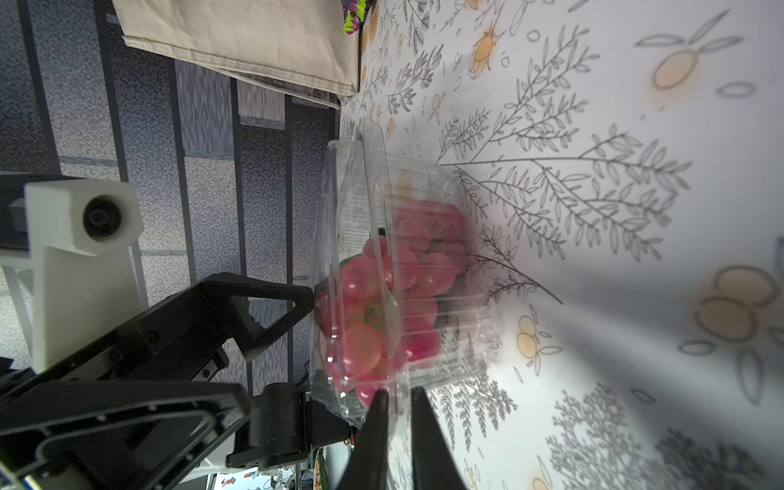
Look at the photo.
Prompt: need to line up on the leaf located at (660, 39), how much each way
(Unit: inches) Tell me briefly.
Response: 3 inches right and 4 inches up in the tool frame.

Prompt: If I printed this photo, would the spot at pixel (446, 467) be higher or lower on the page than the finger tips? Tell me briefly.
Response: The spot at pixel (446, 467) is lower in the photo.

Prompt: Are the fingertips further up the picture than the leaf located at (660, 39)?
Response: No.

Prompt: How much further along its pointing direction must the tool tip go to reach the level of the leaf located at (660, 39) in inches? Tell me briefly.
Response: 1 inch along the approach axis.

